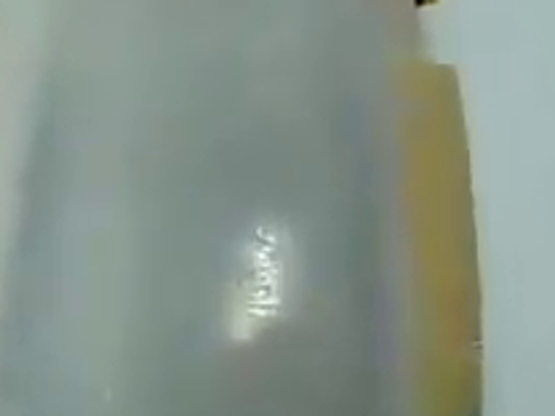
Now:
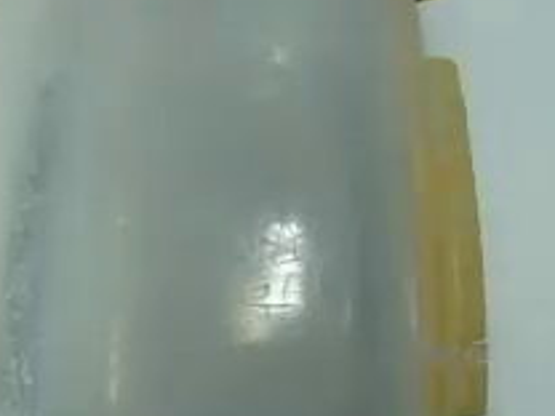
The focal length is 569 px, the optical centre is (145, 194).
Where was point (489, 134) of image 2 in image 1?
hidden
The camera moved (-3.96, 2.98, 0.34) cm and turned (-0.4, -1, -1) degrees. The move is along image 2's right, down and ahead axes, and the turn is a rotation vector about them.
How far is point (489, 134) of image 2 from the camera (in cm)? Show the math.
In image 1: hidden, so can't triangulate
Depth by eye ~ 15.3 cm
